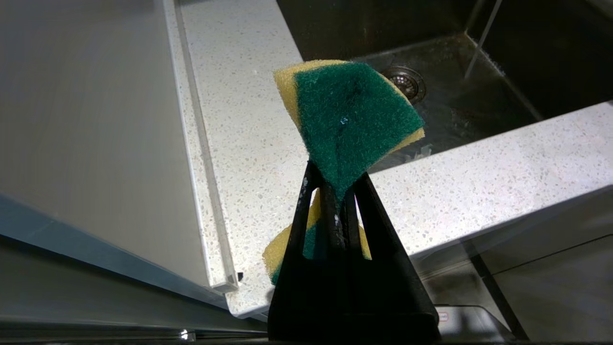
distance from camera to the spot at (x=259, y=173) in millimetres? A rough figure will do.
361 mm
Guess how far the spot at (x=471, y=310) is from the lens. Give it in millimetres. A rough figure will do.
855 mm
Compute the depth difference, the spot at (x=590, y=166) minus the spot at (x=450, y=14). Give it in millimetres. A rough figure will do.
-374 mm
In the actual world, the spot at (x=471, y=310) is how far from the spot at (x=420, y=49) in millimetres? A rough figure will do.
710 mm
